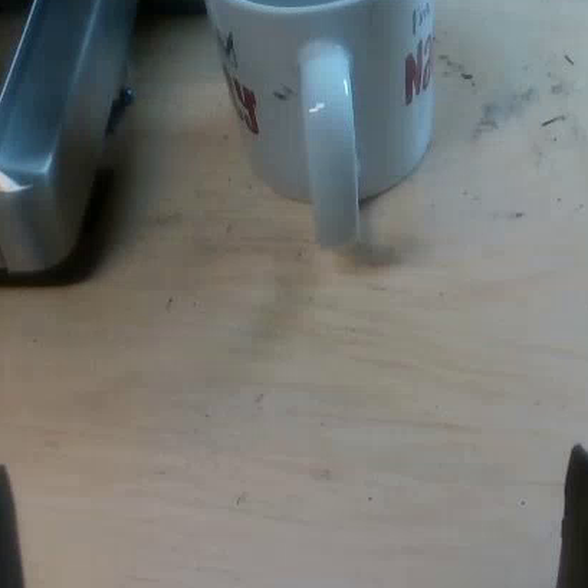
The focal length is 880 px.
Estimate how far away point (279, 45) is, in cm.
29.1
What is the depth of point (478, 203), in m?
0.348
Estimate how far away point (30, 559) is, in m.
0.299
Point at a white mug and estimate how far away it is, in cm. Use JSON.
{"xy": [397, 128], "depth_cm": 33.3}
